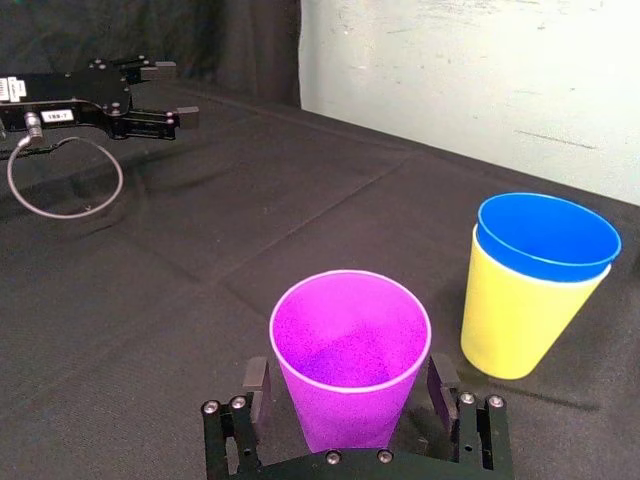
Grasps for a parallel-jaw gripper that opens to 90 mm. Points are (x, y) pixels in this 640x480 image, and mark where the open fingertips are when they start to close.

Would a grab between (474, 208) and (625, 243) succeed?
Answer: No

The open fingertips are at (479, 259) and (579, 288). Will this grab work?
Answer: No

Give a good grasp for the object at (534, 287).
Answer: [[449, 245], [620, 302]]

